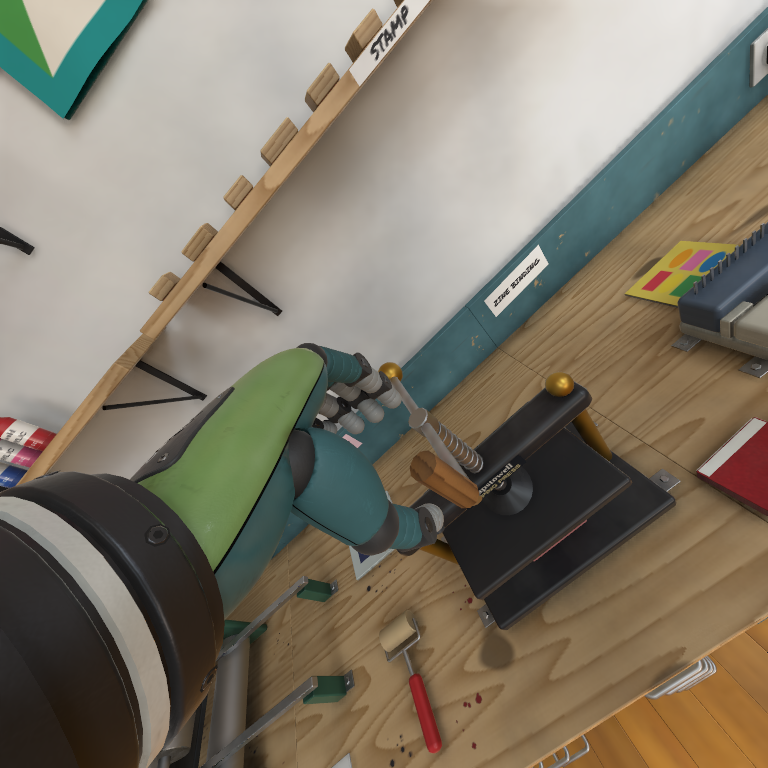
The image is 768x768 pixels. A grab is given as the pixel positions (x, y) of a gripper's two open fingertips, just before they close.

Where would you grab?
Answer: [[404, 686], [429, 664]]

